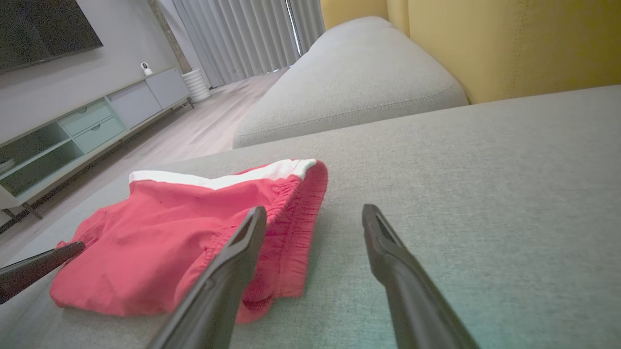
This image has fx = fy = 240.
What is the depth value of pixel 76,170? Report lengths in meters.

1.942 meters

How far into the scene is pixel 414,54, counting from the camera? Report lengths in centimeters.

66.2 centimeters

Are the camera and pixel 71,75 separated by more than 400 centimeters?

no

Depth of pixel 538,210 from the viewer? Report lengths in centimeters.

14.4 centimeters

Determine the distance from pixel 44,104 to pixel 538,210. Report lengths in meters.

2.821 meters

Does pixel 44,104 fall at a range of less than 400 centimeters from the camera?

yes

